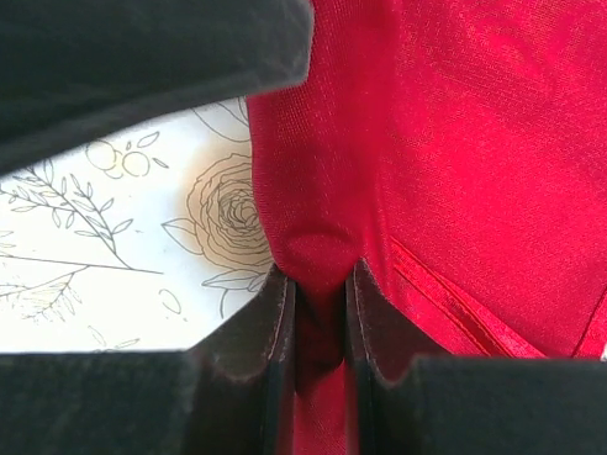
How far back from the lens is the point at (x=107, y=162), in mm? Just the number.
151
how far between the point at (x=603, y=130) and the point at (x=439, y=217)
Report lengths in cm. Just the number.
5.8
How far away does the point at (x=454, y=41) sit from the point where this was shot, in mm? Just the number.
134
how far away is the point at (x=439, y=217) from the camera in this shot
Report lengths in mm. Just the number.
158
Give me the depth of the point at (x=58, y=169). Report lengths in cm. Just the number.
15.2
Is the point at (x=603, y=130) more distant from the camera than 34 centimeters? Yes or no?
No
